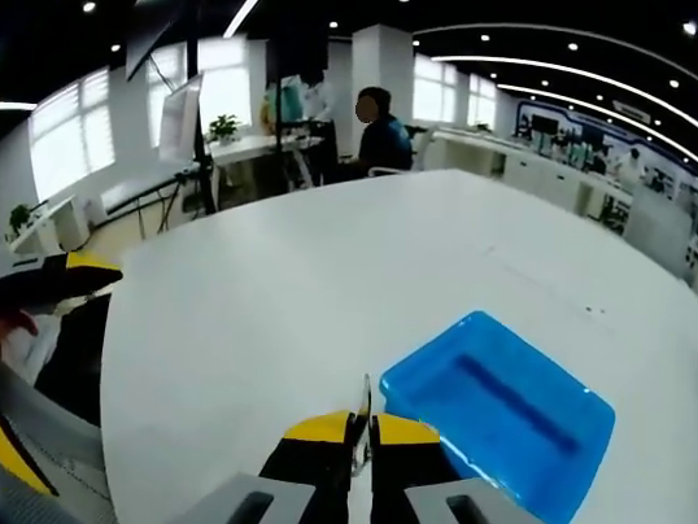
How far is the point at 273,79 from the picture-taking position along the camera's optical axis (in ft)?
4.60

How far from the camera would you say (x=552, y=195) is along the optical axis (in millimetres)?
1848

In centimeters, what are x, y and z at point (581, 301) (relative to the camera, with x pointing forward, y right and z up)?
(30.5, 35.6, -5.4)

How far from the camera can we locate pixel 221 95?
324.8 centimetres

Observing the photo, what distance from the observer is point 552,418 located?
0.520ft

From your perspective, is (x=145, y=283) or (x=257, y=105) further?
(x=257, y=105)

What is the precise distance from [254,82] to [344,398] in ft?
15.03

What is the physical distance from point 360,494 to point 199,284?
0.34 meters

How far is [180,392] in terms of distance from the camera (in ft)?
0.67

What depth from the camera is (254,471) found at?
0.491ft

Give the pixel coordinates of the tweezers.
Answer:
[365,404]

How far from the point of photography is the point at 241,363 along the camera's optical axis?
0.24m

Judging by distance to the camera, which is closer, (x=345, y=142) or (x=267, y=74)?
(x=267, y=74)

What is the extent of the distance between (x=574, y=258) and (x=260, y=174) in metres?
2.61

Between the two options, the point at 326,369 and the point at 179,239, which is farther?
the point at 179,239

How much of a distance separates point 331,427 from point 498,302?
12.04 inches

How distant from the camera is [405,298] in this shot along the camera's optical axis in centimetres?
32.5

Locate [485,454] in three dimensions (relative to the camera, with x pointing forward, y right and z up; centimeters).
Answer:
(15.2, 10.4, -14.6)
